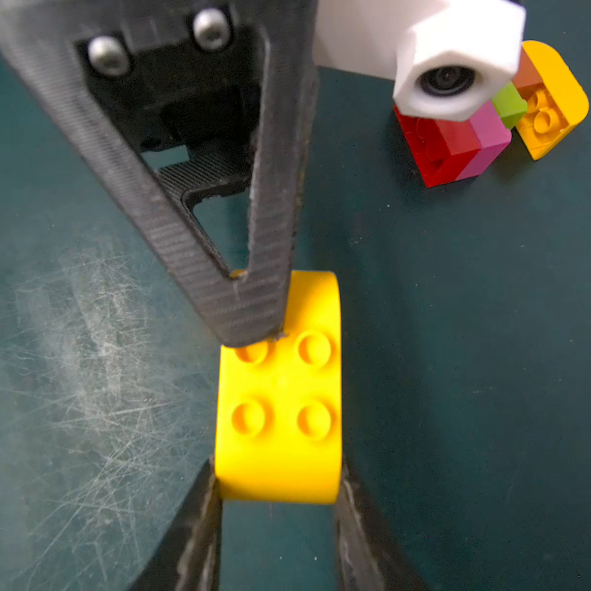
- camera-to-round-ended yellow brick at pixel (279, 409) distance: 8.8 centimeters
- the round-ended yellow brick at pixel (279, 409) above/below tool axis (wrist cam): 2.2 centimeters up
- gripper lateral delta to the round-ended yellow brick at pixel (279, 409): 0.3 centimeters to the right
